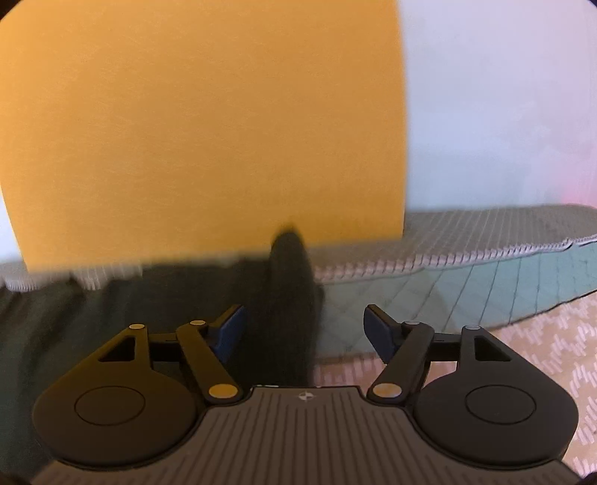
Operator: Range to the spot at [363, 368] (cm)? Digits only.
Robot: 16.1
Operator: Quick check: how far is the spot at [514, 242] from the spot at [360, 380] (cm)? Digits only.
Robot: 25.1
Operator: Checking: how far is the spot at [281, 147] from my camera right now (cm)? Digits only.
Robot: 24.6
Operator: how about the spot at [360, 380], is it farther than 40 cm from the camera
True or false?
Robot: False.
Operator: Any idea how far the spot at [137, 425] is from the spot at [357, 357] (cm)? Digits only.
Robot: 15.4
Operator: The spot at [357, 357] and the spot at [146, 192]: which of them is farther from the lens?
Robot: spot at [146, 192]
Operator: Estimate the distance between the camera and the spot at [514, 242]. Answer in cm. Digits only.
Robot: 24.9
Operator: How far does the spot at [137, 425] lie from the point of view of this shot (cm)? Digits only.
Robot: 3.8
